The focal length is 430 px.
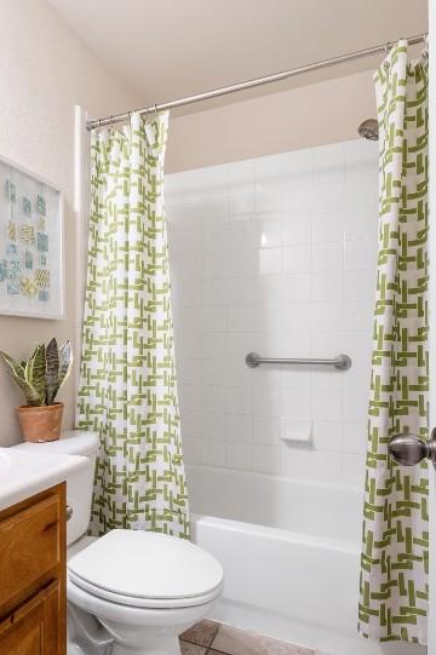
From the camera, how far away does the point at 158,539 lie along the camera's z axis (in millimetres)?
1316

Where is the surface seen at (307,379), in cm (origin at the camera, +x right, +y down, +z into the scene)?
(44, 26, 215)

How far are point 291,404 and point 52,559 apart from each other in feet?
4.89

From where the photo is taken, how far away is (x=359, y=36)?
1.95m

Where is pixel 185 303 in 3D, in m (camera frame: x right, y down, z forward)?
(-0.19, -0.13, 2.41)

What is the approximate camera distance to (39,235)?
1.53 metres

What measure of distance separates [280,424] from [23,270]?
4.62 ft

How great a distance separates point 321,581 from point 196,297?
1475mm

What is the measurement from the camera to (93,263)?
1.78 m

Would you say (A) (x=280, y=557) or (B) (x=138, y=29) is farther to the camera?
(B) (x=138, y=29)

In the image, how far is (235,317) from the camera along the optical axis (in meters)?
2.30

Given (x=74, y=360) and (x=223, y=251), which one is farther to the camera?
(x=223, y=251)

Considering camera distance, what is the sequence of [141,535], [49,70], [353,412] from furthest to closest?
1. [353,412]
2. [49,70]
3. [141,535]

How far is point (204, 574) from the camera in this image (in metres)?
1.14

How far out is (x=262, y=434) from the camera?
7.26 ft

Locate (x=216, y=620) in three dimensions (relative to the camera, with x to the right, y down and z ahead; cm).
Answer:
(-1, 111, 158)

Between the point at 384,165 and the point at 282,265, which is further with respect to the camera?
the point at 282,265

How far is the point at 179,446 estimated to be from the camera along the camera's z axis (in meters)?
1.62

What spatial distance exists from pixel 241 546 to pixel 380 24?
215cm

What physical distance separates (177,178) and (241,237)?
531 millimetres

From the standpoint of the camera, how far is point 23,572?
0.78 meters

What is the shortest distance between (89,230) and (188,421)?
1158mm

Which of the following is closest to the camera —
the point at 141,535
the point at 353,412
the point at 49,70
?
the point at 141,535
